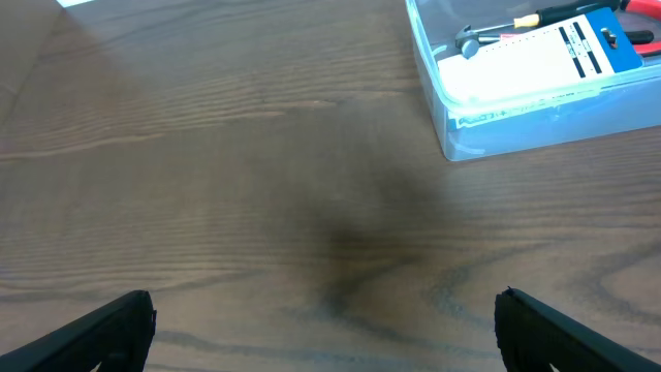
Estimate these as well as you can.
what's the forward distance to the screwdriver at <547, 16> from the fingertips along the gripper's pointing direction ~328 millimeters.
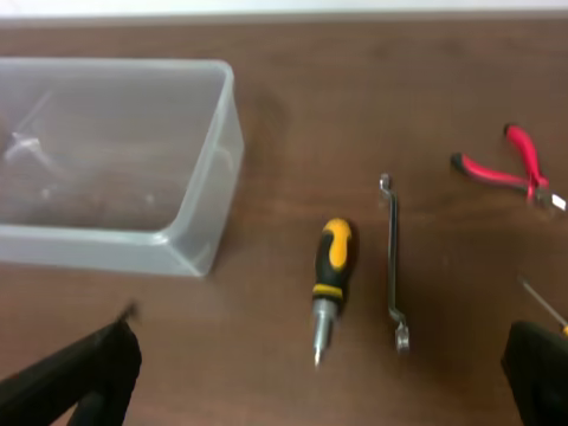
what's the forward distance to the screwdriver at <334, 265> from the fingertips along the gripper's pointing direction ~189 millimeters.
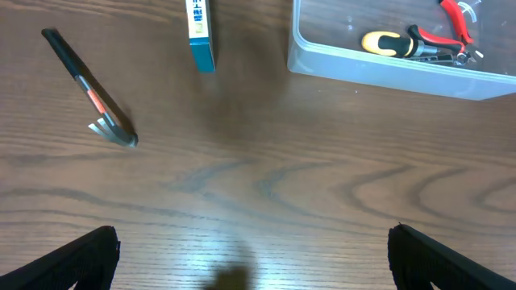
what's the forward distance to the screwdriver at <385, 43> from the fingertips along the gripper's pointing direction ~295 millimeters.
